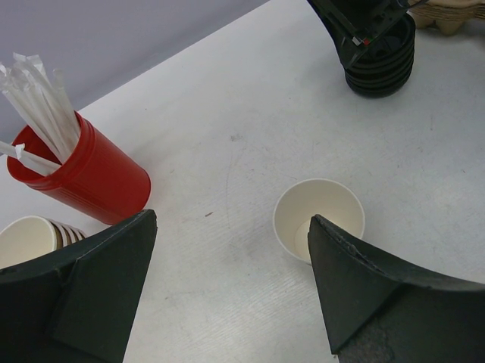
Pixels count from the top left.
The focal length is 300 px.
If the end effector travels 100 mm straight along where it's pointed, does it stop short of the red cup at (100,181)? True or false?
True.
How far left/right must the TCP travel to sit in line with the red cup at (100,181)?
Left 174 mm.
